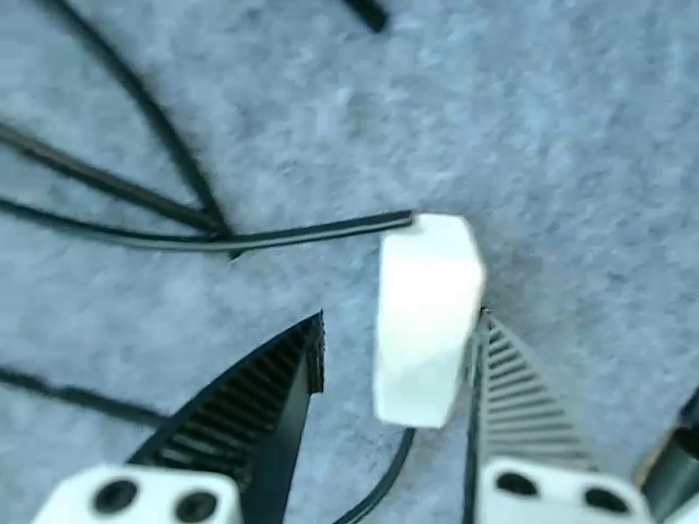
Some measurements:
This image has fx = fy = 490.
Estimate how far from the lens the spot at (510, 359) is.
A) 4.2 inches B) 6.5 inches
A

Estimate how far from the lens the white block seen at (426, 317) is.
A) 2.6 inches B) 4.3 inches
B

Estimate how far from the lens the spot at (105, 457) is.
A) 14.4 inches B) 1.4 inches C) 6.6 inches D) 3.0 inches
C

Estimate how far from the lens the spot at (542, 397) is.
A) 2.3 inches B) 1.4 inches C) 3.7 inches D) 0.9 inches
C

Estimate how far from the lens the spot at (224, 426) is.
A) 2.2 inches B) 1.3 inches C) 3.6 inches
C

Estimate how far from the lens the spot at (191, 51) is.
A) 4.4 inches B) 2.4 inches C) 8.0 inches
A

